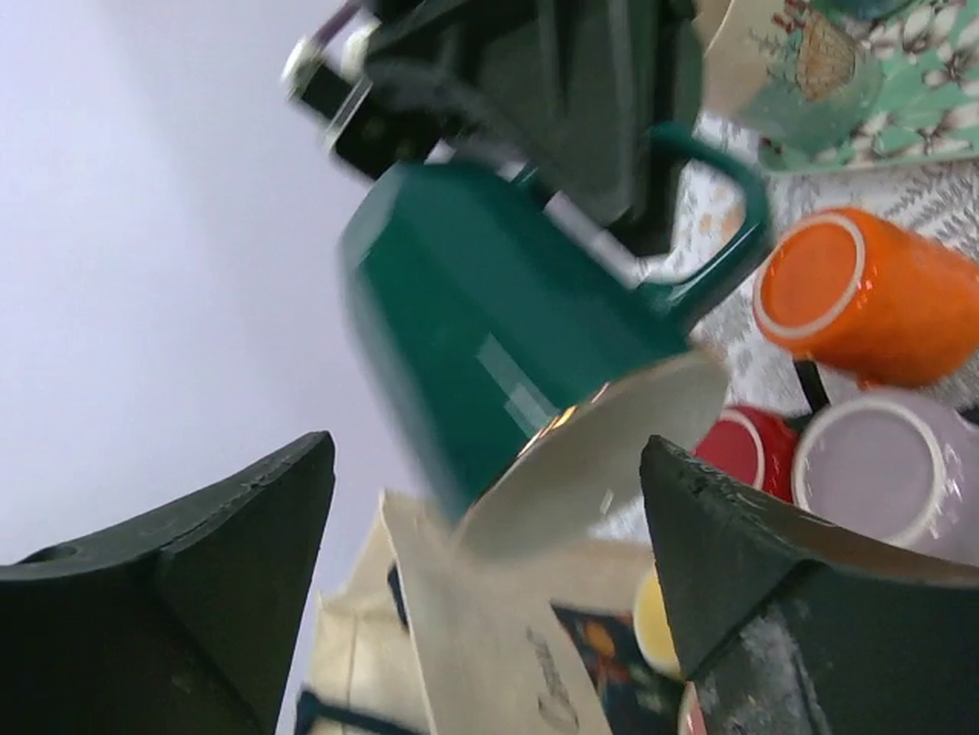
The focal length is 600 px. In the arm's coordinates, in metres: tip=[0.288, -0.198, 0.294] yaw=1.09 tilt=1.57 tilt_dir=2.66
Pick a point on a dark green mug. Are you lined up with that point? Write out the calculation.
Dark green mug: pixel (531, 374)
Going straight down, the gripper lands at: (484, 450)
Offset right in the picture ≈ 0.024 m
Offset up in the picture ≈ 0.006 m
Picture right, in the arm's axes = (cos(yaw), sin(yaw)) = (cos(1.09), sin(1.09)) = (0.462, 0.887)
Picture up, in the arm's axes = (-sin(yaw), cos(yaw)) = (-0.887, 0.462)
Move = offset right × picture right + offset up × picture up = 0.024 × (0.462, 0.887) + 0.006 × (-0.887, 0.462) = (0.006, 0.024) m
Goal = tip + move = (0.288, -0.198) + (0.006, 0.024) = (0.294, -0.174) m
Length of the move = √(0.006² + 0.024²) = 0.025 m
Lined up (within 0.02 m)? 0.025 ≥ 0.02, so no
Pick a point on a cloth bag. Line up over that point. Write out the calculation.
Cloth bag: pixel (525, 650)
Going straight down, the gripper lands at: (484, 450)
Offset right in the picture ≈ -0.163 m (measured parallel to the ground, though from here the point appears right of the landing spot)
Offset up in the picture ≈ 0.004 m
Picture right, in the arm's axes = (cos(yaw), sin(yaw)) = (cos(1.09), sin(1.09)) = (0.462, 0.887)
Picture up, in the arm's axes = (-sin(yaw), cos(yaw)) = (-0.887, 0.462)
Move = offset right × picture right + offset up × picture up = -0.163 × (0.462, 0.887) + 0.004 × (-0.887, 0.462) = (-0.079, -0.143) m
Goal = tip + move = (0.288, -0.198) + (-0.079, -0.143) = (0.209, -0.341) m
Length of the move = √((-0.079)² + (-0.143)²) = 0.163 m
Lined up to begin with (within 0.02 m)? 0.163 ≥ 0.02, so no
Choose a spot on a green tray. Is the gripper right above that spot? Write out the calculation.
Green tray: pixel (923, 121)
Going straight down, the gripper lands at: (484, 450)
Offset right in the picture ≈ 0.061 m
Offset up in the picture ≈ 0.283 m
Picture right, in the arm's axes = (cos(yaw), sin(yaw)) = (cos(1.09), sin(1.09)) = (0.462, 0.887)
Picture up, in the arm's axes = (-sin(yaw), cos(yaw)) = (-0.887, 0.462)
Move = offset right × picture right + offset up × picture up = 0.061 × (0.462, 0.887) + 0.283 × (-0.887, 0.462) = (-0.223, 0.185) m
Goal = tip + move = (0.288, -0.198) + (-0.223, 0.185) = (0.065, -0.013) m
Length of the move = √((-0.223)² + 0.185²) = 0.290 m
Lined up (within 0.02 m)? 0.290 ≥ 0.02, so no
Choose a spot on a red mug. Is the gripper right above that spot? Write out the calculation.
Red mug: pixel (750, 444)
Going straight down, the gripper lands at: (484, 450)
Offset right in the picture ≈ -0.077 m (measured parallel to the ground, though from here the point appears right of the landing spot)
Offset up in the picture ≈ 0.101 m
Picture right, in the arm's axes = (cos(yaw), sin(yaw)) = (cos(1.09), sin(1.09)) = (0.462, 0.887)
Picture up, in the arm's axes = (-sin(yaw), cos(yaw)) = (-0.887, 0.462)
Move = offset right × picture right + offset up × picture up = -0.077 × (0.462, 0.887) + 0.101 × (-0.887, 0.462) = (-0.125, -0.022) m
Goal = tip + move = (0.288, -0.198) + (-0.125, -0.022) = (0.163, -0.220) m
Length of the move = √((-0.125)² + (-0.022)²) = 0.127 m
Lined up (within 0.02 m)? 0.127 ≥ 0.02, so no
